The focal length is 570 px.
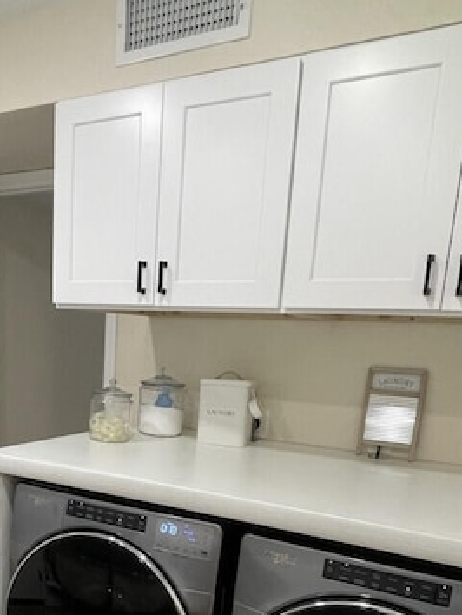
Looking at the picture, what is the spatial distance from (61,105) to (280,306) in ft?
3.17

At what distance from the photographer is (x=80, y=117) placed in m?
1.98

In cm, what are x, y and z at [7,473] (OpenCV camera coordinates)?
(-65, 48, 155)

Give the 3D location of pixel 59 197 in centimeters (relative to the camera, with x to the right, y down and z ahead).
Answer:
(-57, -33, 199)

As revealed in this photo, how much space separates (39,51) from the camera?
2081 millimetres

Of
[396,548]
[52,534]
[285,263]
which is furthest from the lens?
[285,263]

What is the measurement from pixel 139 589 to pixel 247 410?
0.75m

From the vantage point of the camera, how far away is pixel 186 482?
1393 mm

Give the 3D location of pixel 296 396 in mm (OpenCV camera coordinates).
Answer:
(218, 329, 2047)

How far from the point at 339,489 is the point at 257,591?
13.8 inches

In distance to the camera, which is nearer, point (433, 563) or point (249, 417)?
point (433, 563)

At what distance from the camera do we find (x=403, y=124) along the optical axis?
167 cm

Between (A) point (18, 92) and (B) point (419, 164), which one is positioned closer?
(B) point (419, 164)

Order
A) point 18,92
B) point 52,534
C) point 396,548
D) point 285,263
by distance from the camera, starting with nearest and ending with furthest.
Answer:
point 396,548, point 52,534, point 285,263, point 18,92

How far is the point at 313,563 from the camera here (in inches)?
47.3

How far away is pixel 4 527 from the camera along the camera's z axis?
1547 mm

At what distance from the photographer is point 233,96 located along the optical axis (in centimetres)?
182

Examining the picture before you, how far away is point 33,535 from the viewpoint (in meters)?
1.48

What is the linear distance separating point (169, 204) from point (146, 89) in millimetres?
333

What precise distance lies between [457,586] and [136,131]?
1507 mm

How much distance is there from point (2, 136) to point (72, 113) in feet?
1.64

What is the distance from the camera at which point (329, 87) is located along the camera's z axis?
174cm

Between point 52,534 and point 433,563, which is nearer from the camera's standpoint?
point 433,563
